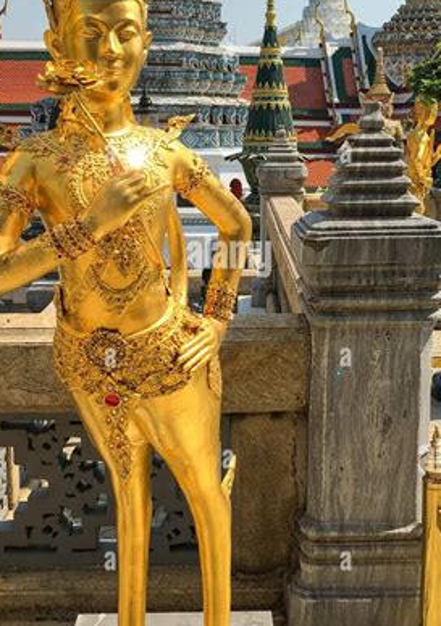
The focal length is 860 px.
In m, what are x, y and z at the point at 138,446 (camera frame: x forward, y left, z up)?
(2.80, 0.27, -0.43)

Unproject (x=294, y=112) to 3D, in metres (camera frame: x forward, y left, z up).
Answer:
(25.44, -2.21, 5.99)

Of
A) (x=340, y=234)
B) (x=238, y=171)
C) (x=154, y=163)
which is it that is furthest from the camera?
(x=238, y=171)

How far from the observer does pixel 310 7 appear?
7543cm

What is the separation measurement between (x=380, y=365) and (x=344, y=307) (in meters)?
0.30

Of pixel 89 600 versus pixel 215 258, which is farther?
pixel 89 600

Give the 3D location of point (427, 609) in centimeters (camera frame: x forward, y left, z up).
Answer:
(343, -82, -117)

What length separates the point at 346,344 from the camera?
3.57 metres

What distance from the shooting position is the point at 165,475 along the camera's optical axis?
3.85m

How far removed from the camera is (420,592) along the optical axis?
3.50 m

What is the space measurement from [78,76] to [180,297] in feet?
2.54

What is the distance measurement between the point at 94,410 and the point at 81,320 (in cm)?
31

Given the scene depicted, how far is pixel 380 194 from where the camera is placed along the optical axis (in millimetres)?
3504

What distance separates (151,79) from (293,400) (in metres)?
17.9

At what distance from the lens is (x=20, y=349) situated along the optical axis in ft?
11.9

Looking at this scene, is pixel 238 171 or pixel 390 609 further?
pixel 238 171

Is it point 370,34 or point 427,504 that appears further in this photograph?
point 370,34

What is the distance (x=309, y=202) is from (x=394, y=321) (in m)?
6.47

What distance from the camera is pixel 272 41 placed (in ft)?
59.5

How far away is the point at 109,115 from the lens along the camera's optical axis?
8.75 ft

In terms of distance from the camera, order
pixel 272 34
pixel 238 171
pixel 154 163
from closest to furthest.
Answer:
pixel 154 163 → pixel 272 34 → pixel 238 171

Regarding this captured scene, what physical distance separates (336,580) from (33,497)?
1385 mm

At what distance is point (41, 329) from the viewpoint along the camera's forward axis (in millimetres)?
3694
